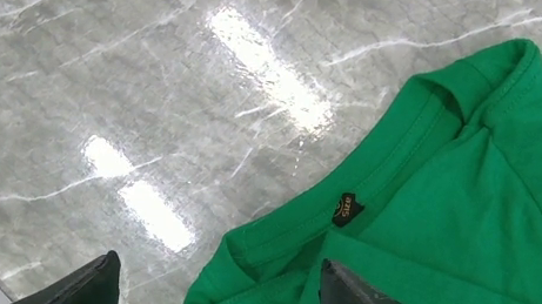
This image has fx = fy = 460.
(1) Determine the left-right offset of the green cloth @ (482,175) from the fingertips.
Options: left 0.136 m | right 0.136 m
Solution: right 0.136 m
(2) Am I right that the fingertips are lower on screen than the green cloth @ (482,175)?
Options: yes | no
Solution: yes
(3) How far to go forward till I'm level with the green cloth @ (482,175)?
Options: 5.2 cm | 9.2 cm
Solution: 9.2 cm
